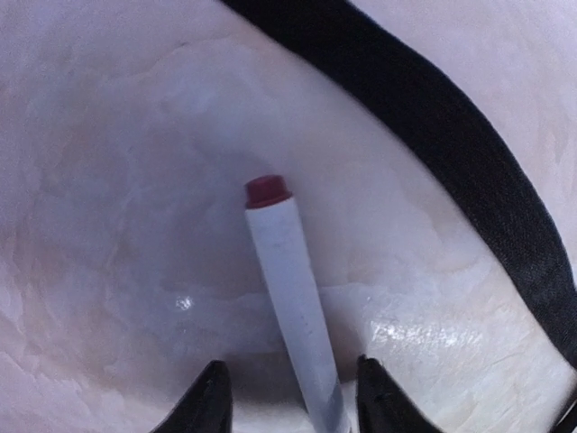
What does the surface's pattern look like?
It has a pale, cloudy, marble-like pattern with faint veins.
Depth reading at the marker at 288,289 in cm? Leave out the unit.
8.4
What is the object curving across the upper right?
A black strap
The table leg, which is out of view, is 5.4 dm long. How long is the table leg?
5.4 dm
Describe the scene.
A white marker with a dark red end lies on a pale, marbled, shiny surface. A black strap curves across the upper right, and two dark gripper fingertips show at the bottom edge.
